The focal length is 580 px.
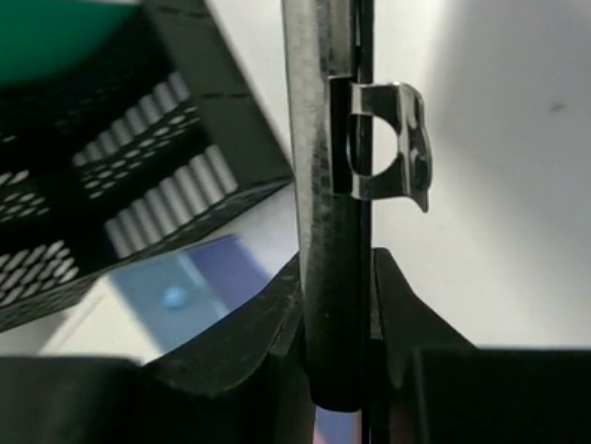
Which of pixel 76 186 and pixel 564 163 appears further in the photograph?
pixel 76 186

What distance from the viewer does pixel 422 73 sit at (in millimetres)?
446

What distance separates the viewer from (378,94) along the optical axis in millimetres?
77

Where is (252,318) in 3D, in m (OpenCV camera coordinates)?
(-0.007, 0.016, 0.099)

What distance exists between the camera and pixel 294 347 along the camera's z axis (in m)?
0.093

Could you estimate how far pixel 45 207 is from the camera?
24.42 inches

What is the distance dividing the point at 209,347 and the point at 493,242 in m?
0.391

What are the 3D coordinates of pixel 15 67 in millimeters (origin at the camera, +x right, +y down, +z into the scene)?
(-220, -123, 482)

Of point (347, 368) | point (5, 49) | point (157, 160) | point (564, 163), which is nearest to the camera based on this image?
point (347, 368)

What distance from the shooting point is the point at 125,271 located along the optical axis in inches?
17.60

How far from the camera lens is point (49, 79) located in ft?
1.738

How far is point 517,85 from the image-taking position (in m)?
0.411

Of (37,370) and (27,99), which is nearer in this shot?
(37,370)

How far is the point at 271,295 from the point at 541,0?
376mm

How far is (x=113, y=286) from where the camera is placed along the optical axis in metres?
0.433

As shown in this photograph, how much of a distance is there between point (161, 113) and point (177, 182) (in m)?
0.069

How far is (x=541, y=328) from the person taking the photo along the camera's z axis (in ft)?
1.420

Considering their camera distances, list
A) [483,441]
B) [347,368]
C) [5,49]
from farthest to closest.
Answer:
[5,49] > [347,368] > [483,441]

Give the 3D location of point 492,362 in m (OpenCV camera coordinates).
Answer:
(0.012, 0.008, 0.033)

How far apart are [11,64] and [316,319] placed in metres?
0.465

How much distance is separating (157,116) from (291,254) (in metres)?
0.193

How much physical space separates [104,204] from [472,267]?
39.4 centimetres

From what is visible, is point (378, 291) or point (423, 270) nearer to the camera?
point (378, 291)
